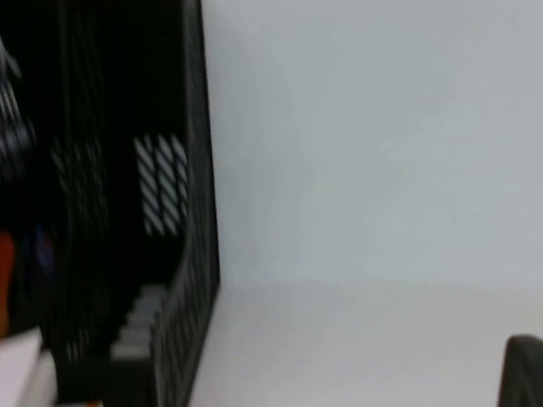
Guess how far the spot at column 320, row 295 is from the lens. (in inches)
About 23.9 in from the camera.
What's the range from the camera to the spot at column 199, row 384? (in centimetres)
Roughly 49.0 cm.
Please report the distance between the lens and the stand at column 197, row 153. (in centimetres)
Roughly 51.2 cm.
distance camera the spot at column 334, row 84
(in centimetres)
55.9 cm, roughly.
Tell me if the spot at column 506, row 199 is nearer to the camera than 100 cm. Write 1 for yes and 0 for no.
1
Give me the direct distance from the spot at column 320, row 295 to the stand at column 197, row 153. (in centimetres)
Roughly 19.1 cm.
